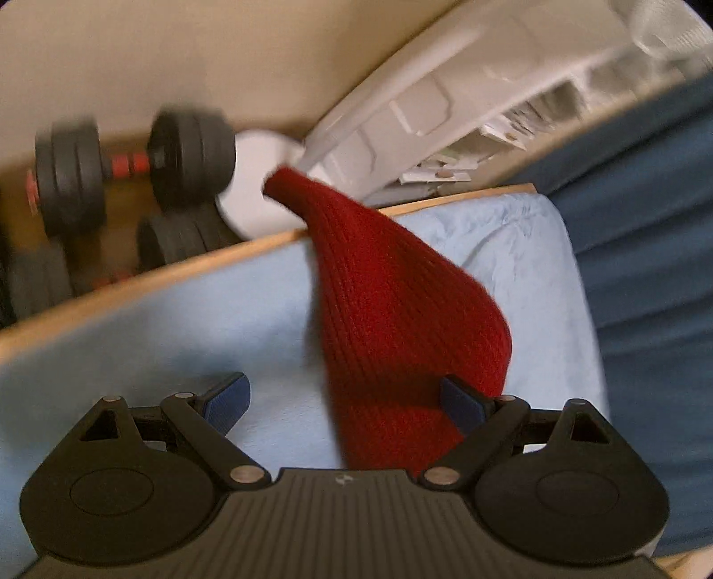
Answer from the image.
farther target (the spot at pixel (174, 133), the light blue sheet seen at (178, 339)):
The spot at pixel (174, 133).
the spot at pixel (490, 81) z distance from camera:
50.7 cm.
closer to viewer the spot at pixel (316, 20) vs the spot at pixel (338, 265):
The spot at pixel (338, 265).
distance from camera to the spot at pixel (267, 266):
18.7 cm.
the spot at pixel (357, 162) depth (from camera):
78.3 cm.
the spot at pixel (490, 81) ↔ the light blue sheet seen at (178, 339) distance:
68.1 cm.
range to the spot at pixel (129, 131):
46.7 cm.
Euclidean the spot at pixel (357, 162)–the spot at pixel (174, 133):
46.6 cm.
